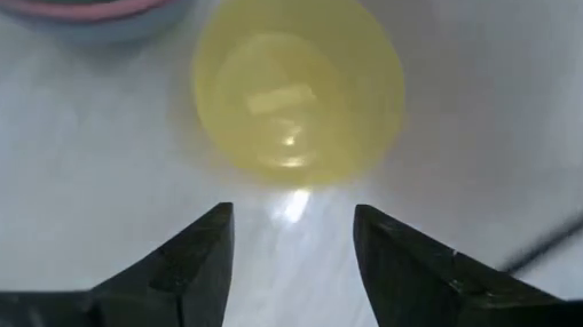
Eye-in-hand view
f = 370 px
what's the forward distance to the pink bowl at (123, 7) from the fingertips along the gripper's pointing direction
(Unit: cm) Answer: 7.0 cm
Q: lateral offset of the pink bowl from the end effector's fingertips. (Unit: cm) Answer: left: 6.8 cm
how far is the pink bowl off the gripper line vertically in the hand cam
(Unit: cm) Answer: up: 6.0 cm
